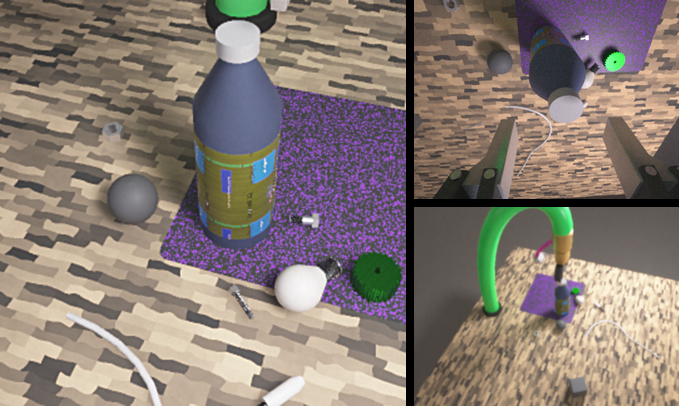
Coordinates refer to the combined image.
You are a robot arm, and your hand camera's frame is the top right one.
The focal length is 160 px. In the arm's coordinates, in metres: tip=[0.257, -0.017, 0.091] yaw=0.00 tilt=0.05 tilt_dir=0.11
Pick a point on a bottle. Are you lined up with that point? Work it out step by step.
Bottle: pixel (557, 73)
Going straight down, the gripper lands at: (556, 108)
Error right in the image ≈ 0.004 m
Error up in the image ≈ 0.016 m
Image right, in the arm's axes = (cos(yaw), sin(yaw)) = (cos(0.00), sin(0.00)) = (1.000, 0.000)
Image up, in the arm's axes = (-sin(yaw), cos(yaw)) = (0.000, 1.000)
Move = error right * image right + error up * image up = 0.004 * (1.000, 0.000) + 0.016 * (0.000, 1.000) = (0.004, 0.016) m
New position = tip + move = (0.257, -0.017) + (0.004, 0.016) = (0.261, -0.001) m
Distance to move = sqrt(0.004^2 + 0.016^2) = 0.016 m
Lined up (within 0.02 m)? 0.016 < 0.02, so yes
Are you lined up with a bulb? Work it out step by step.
Bulb: pixel (590, 75)
Going straight down, the gripper lands at: (556, 108)
Error right in the image ≈ 0.089 m
Error up in the image ≈ -0.056 m, after correcting for the viewing angle (in raw pixels, the point is above the landing spot)
Image right, in the arm's axes = (cos(yaw), sin(yaw)) = (cos(0.00), sin(0.00)) = (1.000, 0.000)
Image up, in the arm's axes = (-sin(yaw), cos(yaw)) = (0.000, 1.000)
Move = error right * image right + error up * image up = 0.089 * (1.000, 0.000) + (-0.056) * (0.000, 1.000) = (0.089, -0.056) m
New position = tip + move = (0.257, -0.017) + (0.089, -0.056) = (0.346, -0.073) m
Distance to move = sqrt(0.089^2 + (-0.056)^2) = 0.105 m
Lined up (within 0.02 m)? 0.105 >= 0.02, so no
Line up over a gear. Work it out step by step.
Gear: pixel (613, 60)
Going straight down, the gripper lands at: (556, 108)
Error right in the image ≈ 0.134 m
Error up in the image ≈ -0.031 m, after correcting for the viewing angle (in raw pixels, the point is above the landing spot)
Image right, in the arm's axes = (cos(yaw), sin(yaw)) = (cos(0.00), sin(0.00)) = (1.000, 0.000)
Image up, in the arm's axes = (-sin(yaw), cos(yaw)) = (0.000, 1.000)
Move = error right * image right + error up * image up = 0.134 * (1.000, 0.000) + (-0.031) * (0.000, 1.000) = (0.134, -0.031) m
New position = tip + move = (0.257, -0.017) + (0.134, -0.031) = (0.391, -0.048) m
Distance to move = sqrt(0.134^2 + (-0.031)^2) = 0.138 m
Lined up before the move (within 0.02 m)? 0.138 >= 0.02, so no
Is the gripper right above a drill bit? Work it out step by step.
Drill bit: pixel (476, 125)
Going straight down, the gripper lands at: (556, 108)
Error right in the image ≈ -0.179 m
Error up in the image ≈ -0.197 m
Image right, in the arm's axes = (cos(yaw), sin(yaw)) = (cos(0.00), sin(0.00)) = (1.000, 0.000)
Image up, in the arm's axes = (-sin(yaw), cos(yaw)) = (0.000, 1.000)
Move = error right * image right + error up * image up = -0.179 * (1.000, 0.000) + (-0.197) * (0.000, 1.000) = (-0.179, -0.197) m
New position = tip + move = (0.257, -0.017) + (-0.179, -0.197) = (0.078, -0.214) m
Distance to move = sqrt((-0.179)^2 + (-0.197)^2) = 0.266 m
Lined up (within 0.02 m)? 0.266 >= 0.02, so no
